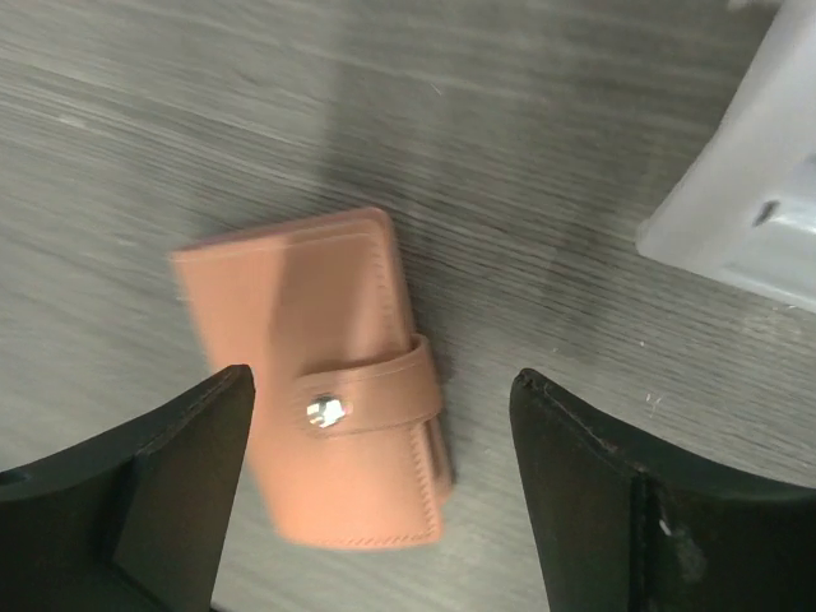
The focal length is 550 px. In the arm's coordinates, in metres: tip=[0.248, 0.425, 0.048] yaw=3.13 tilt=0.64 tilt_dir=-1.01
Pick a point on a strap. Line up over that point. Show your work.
Strap: at (385, 392)
Where the gripper would land: (383, 373)
Gap right in the picture ≈ 0.001 m
Gap up in the picture ≈ -0.006 m
Picture right, in the arm's axes = (cos(yaw), sin(yaw)) = (cos(3.13), sin(3.13)) = (-1.000, 0.012)
Picture up, in the arm's axes = (-sin(yaw), cos(yaw)) = (-0.012, -1.000)
Move = gap right * picture right + gap up * picture up = 0.001 * (-1.000, 0.012) + (-0.006) * (-0.012, -1.000) = (-0.001, 0.006) m
New position = tip + move = (0.248, 0.425) + (-0.001, 0.006) = (0.247, 0.431) m
Distance to move = sqrt((-0.001)^2 + 0.006^2) = 0.006 m
Already lined up (within 0.02 m)? 0.006 < 0.02, so yes
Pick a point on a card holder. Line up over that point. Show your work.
Card holder: at (292, 286)
Where the gripper would land: (383, 373)
Gap right in the picture ≈ -0.026 m
Gap up in the picture ≈ 0.023 m
Picture right, in the arm's axes = (cos(yaw), sin(yaw)) = (cos(3.13), sin(3.13)) = (-1.000, 0.012)
Picture up, in the arm's axes = (-sin(yaw), cos(yaw)) = (-0.012, -1.000)
Move = gap right * picture right + gap up * picture up = -0.026 * (-1.000, 0.012) + 0.023 * (-0.012, -1.000) = (0.026, -0.023) m
New position = tip + move = (0.248, 0.425) + (0.026, -0.023) = (0.274, 0.402) m
Distance to move = sqrt(0.026^2 + (-0.023)^2) = 0.035 m
Already lined up (within 0.02 m)? 0.035 >= 0.02, so no
